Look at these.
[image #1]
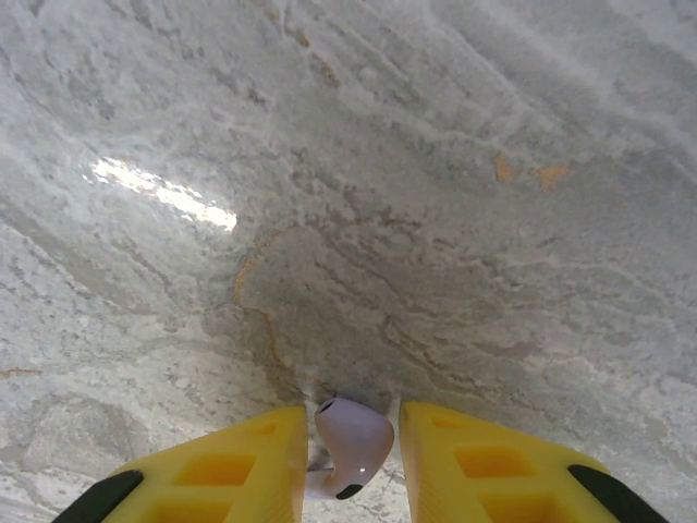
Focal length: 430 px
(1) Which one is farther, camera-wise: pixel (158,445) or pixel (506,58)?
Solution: The farther one is pixel (158,445).
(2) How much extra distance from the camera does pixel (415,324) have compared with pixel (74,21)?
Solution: Approximately 2 cm.
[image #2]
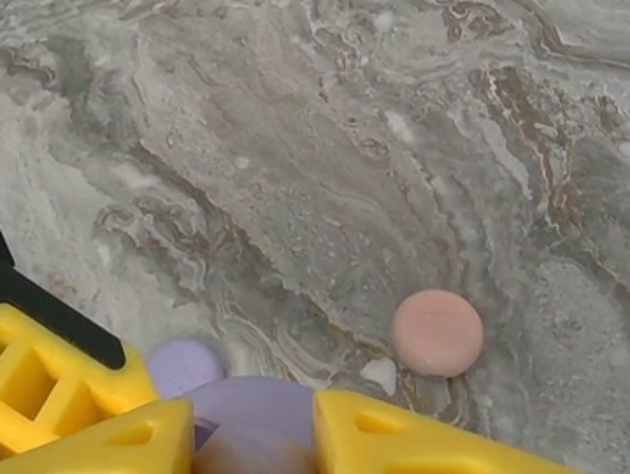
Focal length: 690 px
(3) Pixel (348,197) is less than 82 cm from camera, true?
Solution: Yes.
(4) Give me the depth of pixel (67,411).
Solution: The camera is 11 cm from pixel (67,411).
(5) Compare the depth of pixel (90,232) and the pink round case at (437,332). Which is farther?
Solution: Pixel (90,232) is the farther one.
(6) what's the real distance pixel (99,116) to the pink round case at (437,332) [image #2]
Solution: That's roughly 31 cm.
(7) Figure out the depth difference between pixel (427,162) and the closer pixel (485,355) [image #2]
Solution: Roughly 7 cm.
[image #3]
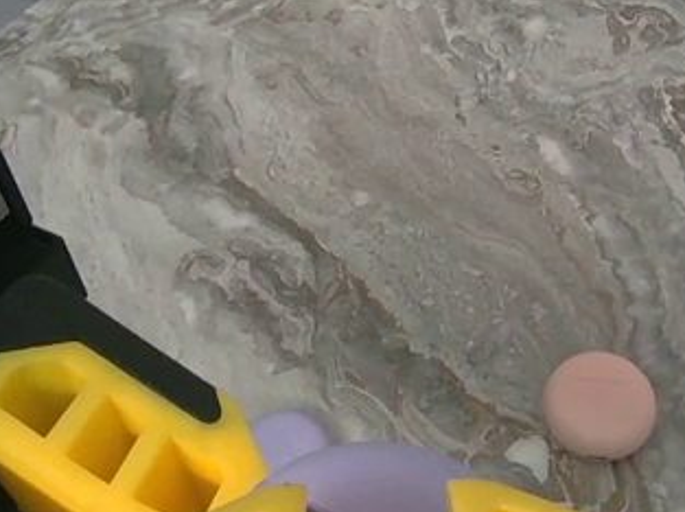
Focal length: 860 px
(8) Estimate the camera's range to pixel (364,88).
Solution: It's about 55 cm away.
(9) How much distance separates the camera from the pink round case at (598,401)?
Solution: That's 38 cm.
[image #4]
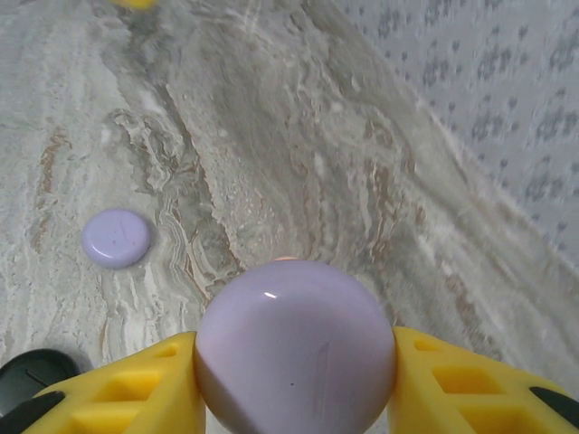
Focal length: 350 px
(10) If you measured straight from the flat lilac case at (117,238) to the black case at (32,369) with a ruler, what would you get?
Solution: Roughly 10 cm in a straight line.
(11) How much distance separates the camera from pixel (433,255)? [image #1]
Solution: I'd estimate 8 cm.
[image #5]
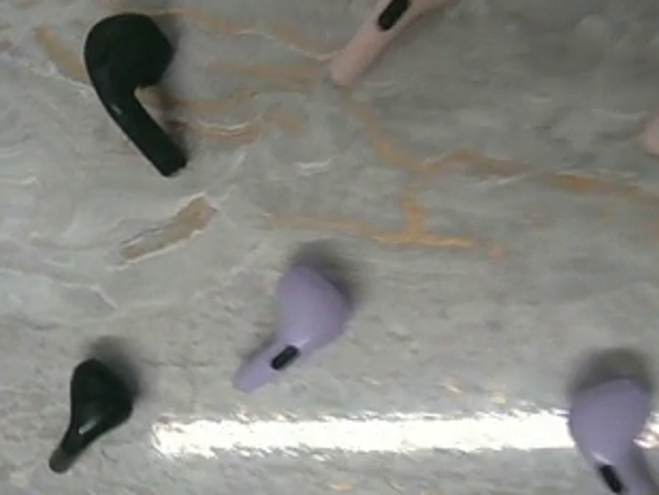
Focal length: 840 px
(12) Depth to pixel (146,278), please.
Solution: I'd estimate 18 cm.
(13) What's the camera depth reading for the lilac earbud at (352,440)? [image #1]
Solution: 9 cm, roughly.
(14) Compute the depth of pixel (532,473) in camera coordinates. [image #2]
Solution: It's 7 cm away.
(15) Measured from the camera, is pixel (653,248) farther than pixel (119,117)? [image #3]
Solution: No.
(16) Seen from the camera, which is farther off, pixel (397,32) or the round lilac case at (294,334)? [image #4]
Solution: It would be pixel (397,32).
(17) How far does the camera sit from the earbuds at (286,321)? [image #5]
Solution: Around 17 cm.
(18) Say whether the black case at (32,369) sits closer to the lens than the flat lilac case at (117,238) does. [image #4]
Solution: Yes.
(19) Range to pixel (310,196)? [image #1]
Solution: That's 7 cm.
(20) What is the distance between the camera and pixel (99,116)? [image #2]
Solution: About 53 cm.
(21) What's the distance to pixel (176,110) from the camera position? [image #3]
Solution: 57 cm or so.
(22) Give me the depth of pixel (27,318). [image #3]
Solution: Roughly 13 cm.
